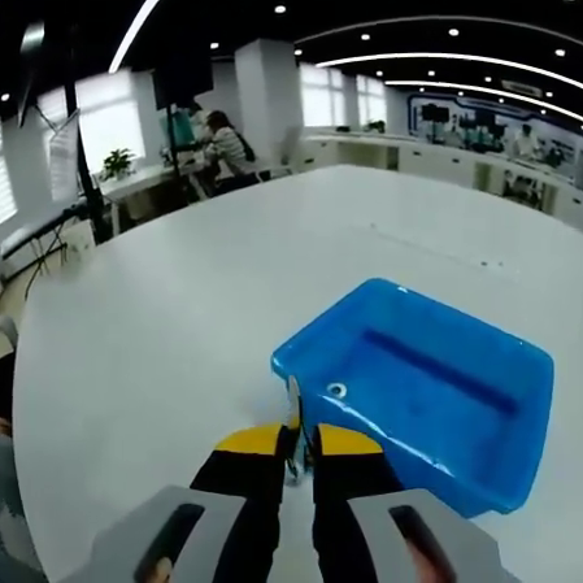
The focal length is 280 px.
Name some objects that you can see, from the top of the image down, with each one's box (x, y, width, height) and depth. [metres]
black monitor: [422, 104, 27, 19]; 3.855 m
black monitor: [475, 109, 21, 18]; 3.361 m
green potted plant: [103, 148, 29, 31]; 2.159 m
white desk: [100, 164, 101, 72]; 1.517 m
blue plastic tray: [271, 279, 282, 238]; 0.168 m
small white ring: [327, 382, 20, 17]; 0.195 m

